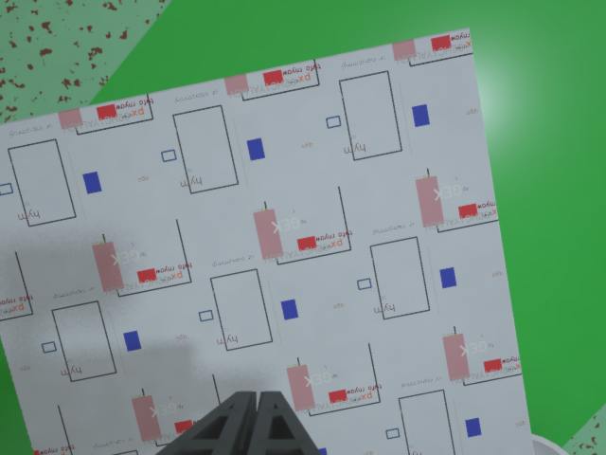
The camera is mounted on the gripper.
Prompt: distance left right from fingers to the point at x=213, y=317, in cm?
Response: left by 3.0

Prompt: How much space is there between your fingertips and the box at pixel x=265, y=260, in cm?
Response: 9.6

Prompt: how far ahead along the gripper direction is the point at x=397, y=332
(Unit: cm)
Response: 9.4

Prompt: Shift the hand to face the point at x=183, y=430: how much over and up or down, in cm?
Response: left by 4.5 and down by 5.7

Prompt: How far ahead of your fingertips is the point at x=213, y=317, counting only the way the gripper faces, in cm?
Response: 9.2

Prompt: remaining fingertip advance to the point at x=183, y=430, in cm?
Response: 9.2

